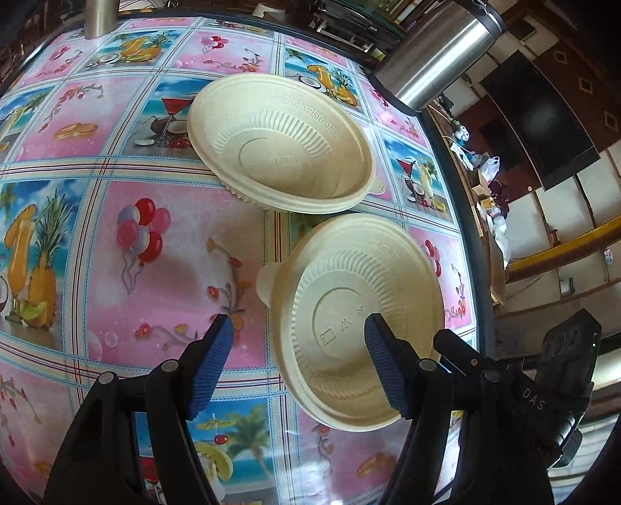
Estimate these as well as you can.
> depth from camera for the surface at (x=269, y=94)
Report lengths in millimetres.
177 mm.
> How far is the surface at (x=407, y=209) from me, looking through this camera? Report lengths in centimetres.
Around 25.8 cm.
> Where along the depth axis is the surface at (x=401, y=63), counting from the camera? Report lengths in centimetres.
Roughly 29.0 cm from the viewpoint.
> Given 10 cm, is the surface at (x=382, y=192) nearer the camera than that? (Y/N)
N
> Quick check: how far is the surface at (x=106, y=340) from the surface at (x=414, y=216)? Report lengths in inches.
They're about 12.5 in apart.
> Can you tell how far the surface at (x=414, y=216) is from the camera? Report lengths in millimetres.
I'd estimate 261 mm.
